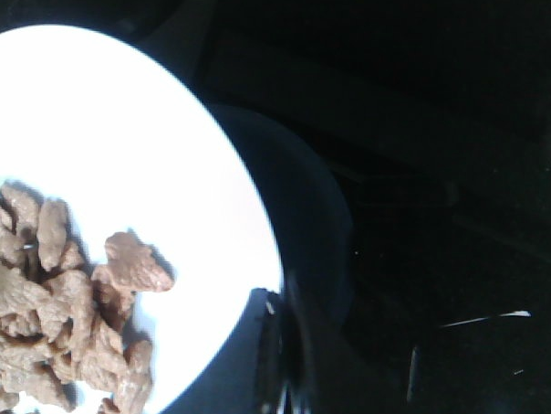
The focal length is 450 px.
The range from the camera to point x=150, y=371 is 0.159 meters.
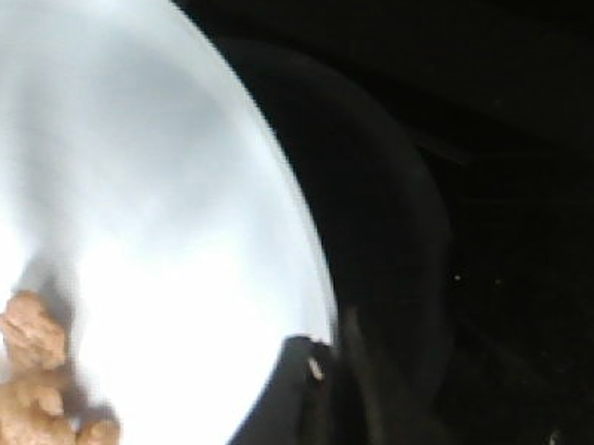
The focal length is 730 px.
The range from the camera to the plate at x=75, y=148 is 0.155 meters.
